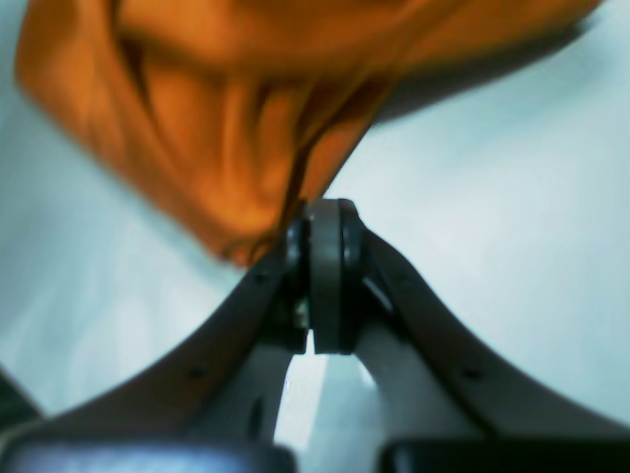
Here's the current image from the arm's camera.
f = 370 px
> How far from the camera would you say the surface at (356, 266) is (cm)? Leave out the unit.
9.0
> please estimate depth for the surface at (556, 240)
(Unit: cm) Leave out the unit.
14.5
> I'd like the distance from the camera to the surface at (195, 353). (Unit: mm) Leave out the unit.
63
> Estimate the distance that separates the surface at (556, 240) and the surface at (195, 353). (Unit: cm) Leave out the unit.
14.6
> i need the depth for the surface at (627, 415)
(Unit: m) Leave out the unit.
0.137
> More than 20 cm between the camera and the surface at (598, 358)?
no
